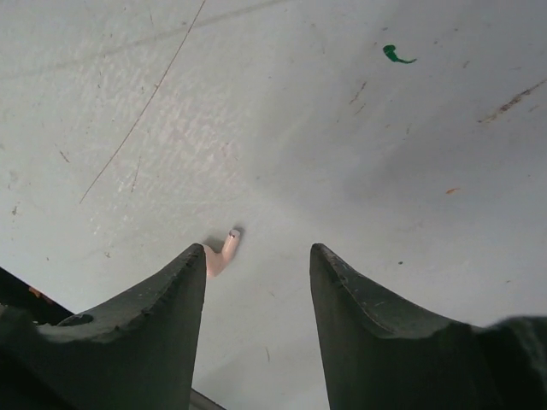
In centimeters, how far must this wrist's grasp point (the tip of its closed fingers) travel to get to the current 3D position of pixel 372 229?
6.1

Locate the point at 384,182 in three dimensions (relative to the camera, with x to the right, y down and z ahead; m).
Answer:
(0.048, -0.010, 0.163)

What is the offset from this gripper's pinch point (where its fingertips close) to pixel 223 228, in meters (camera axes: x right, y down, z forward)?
(-0.019, -0.006, 0.041)

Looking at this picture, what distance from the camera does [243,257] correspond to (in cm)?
19.8

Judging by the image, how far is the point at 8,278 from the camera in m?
0.248

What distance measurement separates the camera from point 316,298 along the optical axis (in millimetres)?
128

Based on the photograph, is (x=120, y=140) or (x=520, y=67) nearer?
(x=520, y=67)

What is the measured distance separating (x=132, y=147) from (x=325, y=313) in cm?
11.9

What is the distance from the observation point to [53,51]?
0.504ft

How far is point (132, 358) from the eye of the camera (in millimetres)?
63

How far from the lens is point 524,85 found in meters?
0.135

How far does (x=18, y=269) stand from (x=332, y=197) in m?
0.212

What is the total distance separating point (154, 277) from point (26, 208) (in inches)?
5.83

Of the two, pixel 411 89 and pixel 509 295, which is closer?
pixel 411 89

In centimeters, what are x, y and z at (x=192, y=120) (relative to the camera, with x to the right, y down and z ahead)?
(-3.6, -3.7, 16.1)

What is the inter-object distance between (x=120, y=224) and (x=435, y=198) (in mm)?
160

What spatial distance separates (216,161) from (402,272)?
0.107m

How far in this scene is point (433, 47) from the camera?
0.133 m

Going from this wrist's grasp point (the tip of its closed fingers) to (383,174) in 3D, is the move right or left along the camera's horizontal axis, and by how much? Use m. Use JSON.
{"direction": "right", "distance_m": 0.055}

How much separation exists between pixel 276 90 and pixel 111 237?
127mm

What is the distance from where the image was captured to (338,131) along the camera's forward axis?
6.07 inches

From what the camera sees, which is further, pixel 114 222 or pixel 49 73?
pixel 114 222

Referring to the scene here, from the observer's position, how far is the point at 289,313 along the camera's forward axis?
21.5 centimetres

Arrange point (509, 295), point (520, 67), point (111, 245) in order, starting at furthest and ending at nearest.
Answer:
point (111, 245) > point (509, 295) > point (520, 67)

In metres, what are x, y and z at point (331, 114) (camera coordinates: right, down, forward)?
(0.023, -0.037, 0.151)

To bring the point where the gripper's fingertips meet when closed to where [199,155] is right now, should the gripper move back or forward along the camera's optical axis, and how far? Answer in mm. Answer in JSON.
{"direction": "forward", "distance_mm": 20}

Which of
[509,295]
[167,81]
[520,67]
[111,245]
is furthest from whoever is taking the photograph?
[111,245]
